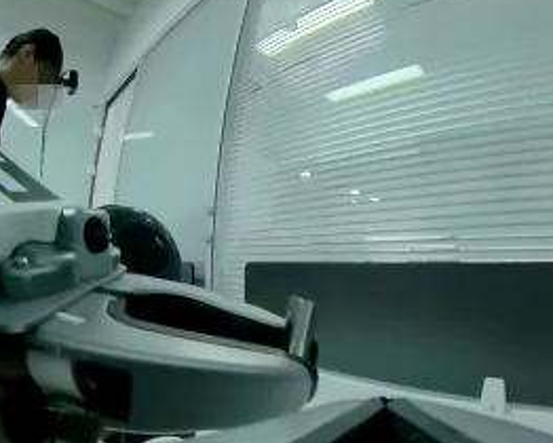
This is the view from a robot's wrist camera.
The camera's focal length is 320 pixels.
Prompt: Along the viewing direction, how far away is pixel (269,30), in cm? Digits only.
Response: 101.8

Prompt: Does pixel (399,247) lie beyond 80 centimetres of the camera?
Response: No.

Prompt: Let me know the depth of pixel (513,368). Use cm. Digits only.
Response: 37.6

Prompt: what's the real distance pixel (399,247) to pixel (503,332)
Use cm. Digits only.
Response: 26.0

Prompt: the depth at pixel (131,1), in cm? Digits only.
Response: 233.6

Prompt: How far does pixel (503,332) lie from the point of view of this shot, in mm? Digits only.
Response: 397

